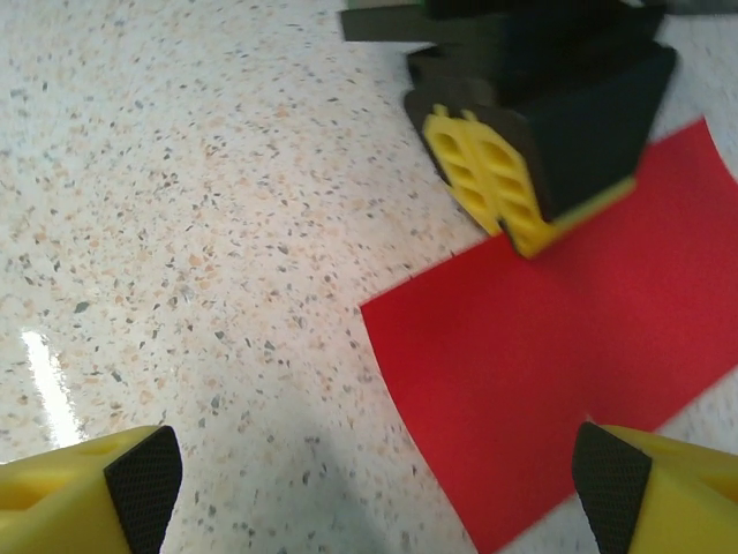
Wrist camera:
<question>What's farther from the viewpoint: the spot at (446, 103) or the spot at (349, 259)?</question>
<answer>spot at (349, 259)</answer>
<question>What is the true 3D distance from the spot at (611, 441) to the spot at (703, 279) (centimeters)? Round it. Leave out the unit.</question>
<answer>14</answer>
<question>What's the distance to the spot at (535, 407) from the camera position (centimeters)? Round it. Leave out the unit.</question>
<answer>16</answer>
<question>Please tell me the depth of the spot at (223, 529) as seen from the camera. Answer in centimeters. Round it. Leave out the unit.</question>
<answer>14</answer>
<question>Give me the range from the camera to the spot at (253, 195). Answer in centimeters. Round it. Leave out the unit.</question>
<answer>18</answer>
